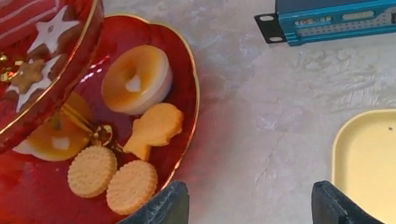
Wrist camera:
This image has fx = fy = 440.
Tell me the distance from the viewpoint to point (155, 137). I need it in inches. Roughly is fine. around 15in
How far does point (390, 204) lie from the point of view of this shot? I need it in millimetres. around 297mm
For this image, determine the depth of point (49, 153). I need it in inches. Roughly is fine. around 16in
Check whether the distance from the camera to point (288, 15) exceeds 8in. yes
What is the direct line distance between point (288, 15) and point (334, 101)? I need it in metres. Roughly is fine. around 0.08m
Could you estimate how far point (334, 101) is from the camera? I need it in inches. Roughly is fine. around 14in
